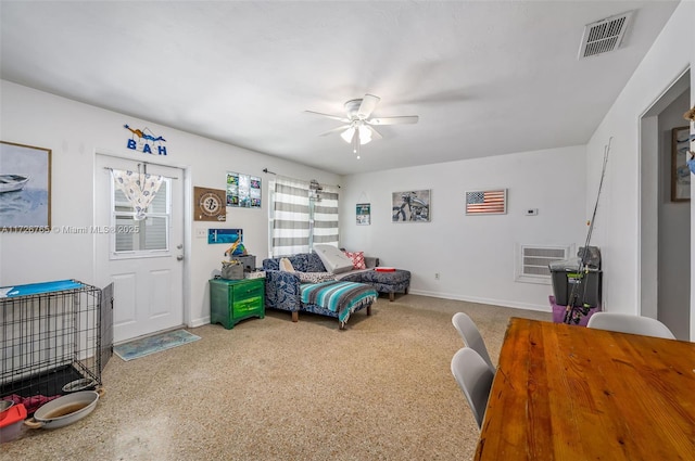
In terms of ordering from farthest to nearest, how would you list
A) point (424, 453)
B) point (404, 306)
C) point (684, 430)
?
point (404, 306)
point (424, 453)
point (684, 430)

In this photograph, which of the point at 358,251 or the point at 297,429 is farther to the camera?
the point at 358,251

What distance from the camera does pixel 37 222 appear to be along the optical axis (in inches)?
99.5

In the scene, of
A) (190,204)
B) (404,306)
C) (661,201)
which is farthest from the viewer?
(404,306)

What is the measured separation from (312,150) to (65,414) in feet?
12.3

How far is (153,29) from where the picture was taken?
1.80 metres

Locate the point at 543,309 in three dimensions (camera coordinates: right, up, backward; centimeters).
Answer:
(300, -121, -444)

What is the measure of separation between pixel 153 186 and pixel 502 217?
197 inches

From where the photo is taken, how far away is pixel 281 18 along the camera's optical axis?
5.60 feet

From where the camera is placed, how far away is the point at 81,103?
111 inches

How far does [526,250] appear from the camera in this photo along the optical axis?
180 inches

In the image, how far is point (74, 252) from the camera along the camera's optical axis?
9.00 ft

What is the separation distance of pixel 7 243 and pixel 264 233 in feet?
8.72

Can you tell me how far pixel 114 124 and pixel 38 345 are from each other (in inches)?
85.8

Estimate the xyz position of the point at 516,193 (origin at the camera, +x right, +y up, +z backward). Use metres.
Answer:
(2.71, 0.59, -4.66)

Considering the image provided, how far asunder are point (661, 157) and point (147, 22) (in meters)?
3.83

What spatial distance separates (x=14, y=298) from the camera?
202cm

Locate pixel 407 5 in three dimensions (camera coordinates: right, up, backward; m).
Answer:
(0.33, 1.24, -1.61)

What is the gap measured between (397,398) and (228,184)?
341 centimetres

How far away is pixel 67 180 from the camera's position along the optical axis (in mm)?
2711

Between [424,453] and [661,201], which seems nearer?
[424,453]

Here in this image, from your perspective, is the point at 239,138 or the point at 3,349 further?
the point at 239,138

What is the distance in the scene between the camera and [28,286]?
2354mm
